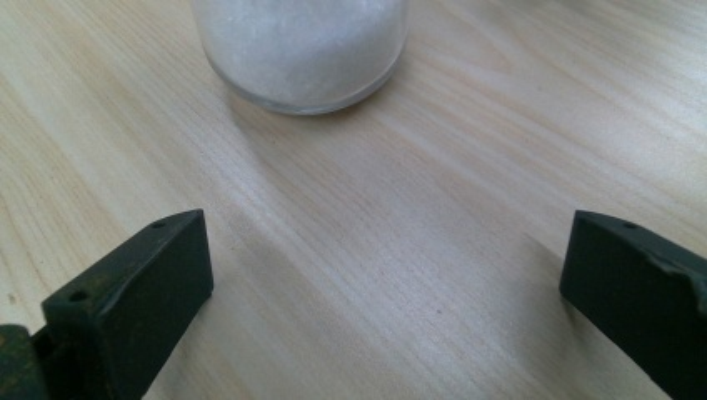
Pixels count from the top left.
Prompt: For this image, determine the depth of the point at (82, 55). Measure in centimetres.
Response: 20.4 cm

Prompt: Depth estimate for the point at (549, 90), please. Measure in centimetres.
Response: 19.1 cm

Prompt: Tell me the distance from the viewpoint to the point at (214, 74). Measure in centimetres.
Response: 19.8 cm

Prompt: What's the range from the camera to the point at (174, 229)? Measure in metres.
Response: 0.096 m

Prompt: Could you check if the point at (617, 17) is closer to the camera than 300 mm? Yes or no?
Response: yes

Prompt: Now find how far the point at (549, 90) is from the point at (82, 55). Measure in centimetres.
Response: 25.9 cm

